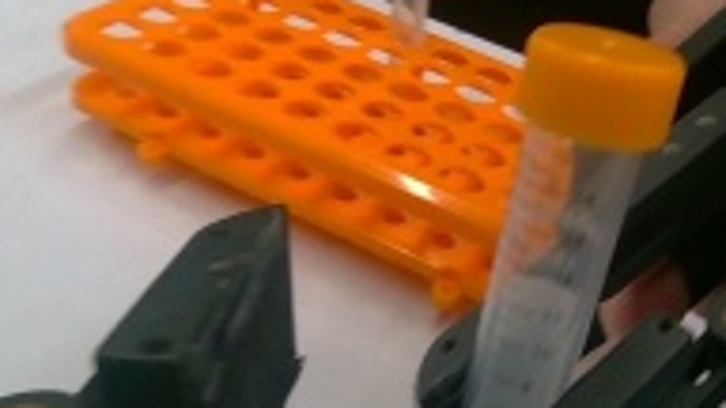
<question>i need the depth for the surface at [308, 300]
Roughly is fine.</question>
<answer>31 cm or so.</answer>
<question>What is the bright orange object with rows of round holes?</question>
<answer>A test tube rack</answer>
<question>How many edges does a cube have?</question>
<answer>Twelve</answer>
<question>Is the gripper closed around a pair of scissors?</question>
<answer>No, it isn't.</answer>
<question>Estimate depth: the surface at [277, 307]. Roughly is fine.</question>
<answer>It's 10 cm away.</answer>
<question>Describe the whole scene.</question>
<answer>A capped, see-through plastic tube stands in the foreground near dark gripper parts. Behind it, an orange rack with rows of holes rests on a white surface. The image is somewhat blurry, and a bit of skin shows at the right side.</answer>
